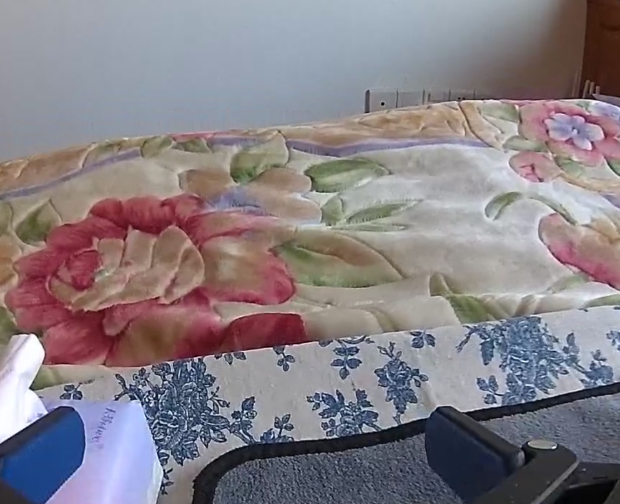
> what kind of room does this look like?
a bedroom, by a bed
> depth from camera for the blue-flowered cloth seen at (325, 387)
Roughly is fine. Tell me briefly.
Roughly 305 millimeters.
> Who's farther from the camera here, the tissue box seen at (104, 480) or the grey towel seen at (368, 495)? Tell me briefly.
It's the grey towel.
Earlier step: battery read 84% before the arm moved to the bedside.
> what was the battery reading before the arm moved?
84%
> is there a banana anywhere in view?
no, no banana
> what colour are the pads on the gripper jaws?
dark blue
